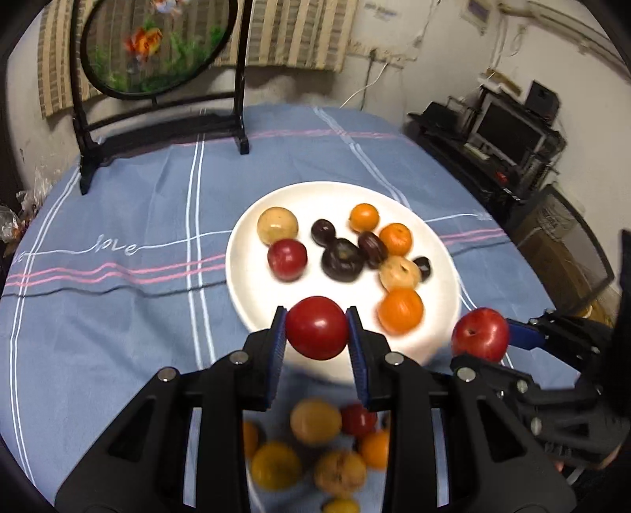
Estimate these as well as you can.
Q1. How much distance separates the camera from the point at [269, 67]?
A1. 83.2 centimeters

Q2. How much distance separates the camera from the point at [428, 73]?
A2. 100.7 centimeters

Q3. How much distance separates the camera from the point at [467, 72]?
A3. 97.6 centimeters

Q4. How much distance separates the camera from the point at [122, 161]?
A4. 34.8 centimeters

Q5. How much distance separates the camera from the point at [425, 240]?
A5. 29.7 centimeters

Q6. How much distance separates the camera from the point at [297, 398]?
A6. 17.5 centimeters

